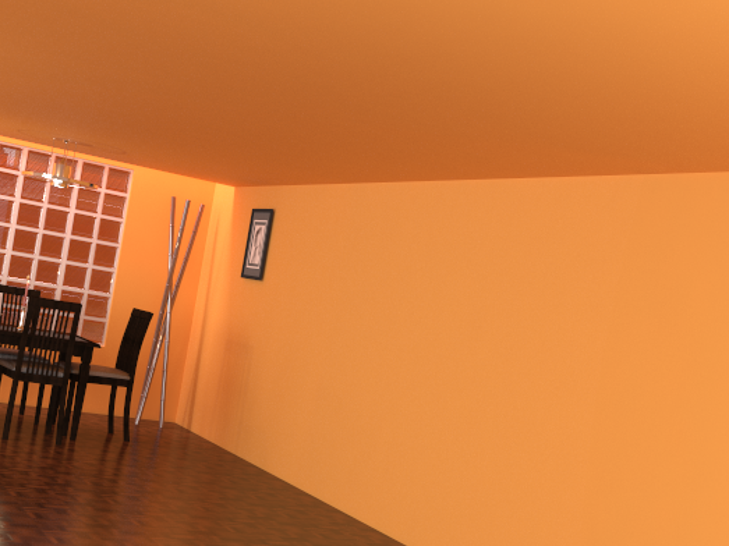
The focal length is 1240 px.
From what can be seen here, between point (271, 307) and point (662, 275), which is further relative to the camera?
point (271, 307)

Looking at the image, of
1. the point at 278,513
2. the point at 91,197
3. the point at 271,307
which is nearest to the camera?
the point at 278,513

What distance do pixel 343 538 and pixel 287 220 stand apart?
8.55 ft

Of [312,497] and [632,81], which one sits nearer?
[632,81]

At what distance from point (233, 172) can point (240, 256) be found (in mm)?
938

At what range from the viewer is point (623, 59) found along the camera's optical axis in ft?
9.32

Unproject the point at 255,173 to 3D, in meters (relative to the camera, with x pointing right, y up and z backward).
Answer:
(-0.63, 0.58, -7.35)

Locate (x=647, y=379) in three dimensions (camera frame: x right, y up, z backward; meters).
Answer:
(1.00, -0.38, -4.30)

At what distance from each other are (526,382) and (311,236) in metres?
2.57

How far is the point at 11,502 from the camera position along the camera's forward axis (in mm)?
5207

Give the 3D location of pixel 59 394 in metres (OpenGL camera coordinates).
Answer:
(-1.89, -0.76, -7.81)

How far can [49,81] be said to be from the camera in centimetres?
506

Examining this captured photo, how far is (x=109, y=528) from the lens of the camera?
4989mm

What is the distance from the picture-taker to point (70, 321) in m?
8.66

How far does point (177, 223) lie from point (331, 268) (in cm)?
230

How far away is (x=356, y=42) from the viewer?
10.6ft

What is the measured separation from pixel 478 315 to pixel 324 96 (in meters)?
1.60

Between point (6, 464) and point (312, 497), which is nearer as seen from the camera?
point (6, 464)

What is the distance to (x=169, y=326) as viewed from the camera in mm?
8616

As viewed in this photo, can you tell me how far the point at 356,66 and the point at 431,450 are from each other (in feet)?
8.20

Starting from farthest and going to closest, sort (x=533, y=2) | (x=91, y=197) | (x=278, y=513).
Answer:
(x=91, y=197) → (x=278, y=513) → (x=533, y=2)

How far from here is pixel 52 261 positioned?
28.2 ft

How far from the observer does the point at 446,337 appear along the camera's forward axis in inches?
222
